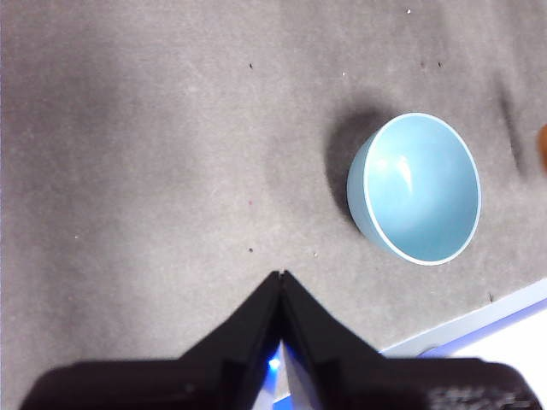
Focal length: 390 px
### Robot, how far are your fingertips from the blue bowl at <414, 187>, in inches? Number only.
10.9

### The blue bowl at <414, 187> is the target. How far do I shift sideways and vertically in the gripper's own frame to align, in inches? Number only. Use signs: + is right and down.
[5.0, 1.6]

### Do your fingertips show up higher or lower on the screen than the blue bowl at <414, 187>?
lower

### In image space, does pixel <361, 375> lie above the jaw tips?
no

